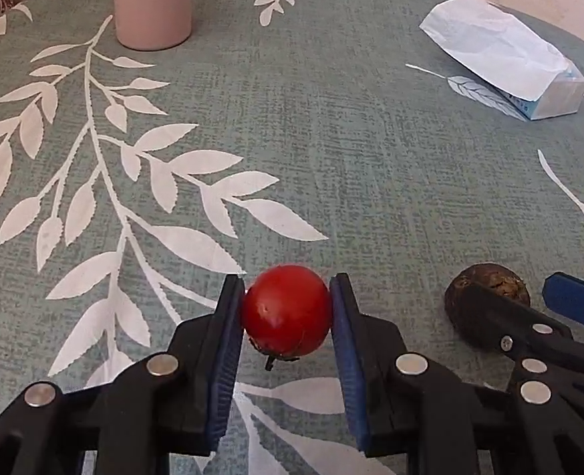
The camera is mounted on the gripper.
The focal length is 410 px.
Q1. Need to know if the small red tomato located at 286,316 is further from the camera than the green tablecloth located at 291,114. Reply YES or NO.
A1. NO.

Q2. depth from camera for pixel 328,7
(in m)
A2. ~0.355 m.

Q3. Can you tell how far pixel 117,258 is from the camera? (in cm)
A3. ~16.7 cm.

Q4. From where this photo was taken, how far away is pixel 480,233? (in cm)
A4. ~21.0 cm.

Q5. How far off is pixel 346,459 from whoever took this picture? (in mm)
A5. ~133 mm.

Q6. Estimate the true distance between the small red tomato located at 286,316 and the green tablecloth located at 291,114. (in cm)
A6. ~16.7 cm.

